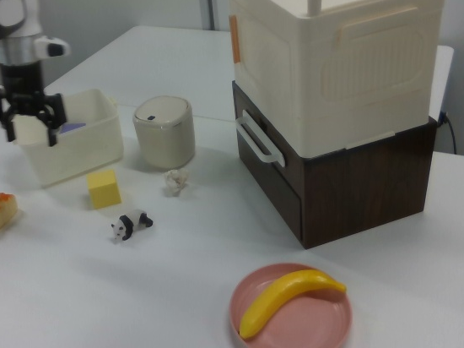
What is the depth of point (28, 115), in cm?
98.0
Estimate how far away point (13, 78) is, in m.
0.93
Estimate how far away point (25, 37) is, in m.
0.90
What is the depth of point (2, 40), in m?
0.89
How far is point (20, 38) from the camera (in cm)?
89.4
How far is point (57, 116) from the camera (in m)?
0.96
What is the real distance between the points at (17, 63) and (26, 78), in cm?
3.0
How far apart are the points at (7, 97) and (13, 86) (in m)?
0.06
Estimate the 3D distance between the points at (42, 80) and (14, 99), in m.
0.07
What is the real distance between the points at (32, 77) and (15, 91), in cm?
4.0
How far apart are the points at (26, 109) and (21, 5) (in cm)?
20.9
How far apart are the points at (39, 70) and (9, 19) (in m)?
0.14
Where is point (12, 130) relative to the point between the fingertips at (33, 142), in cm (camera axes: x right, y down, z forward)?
-4.3, -2.4, 0.3
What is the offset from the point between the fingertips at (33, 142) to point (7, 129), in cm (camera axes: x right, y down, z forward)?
-4.9, -2.5, -0.9
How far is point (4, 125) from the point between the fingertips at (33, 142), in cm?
6.4
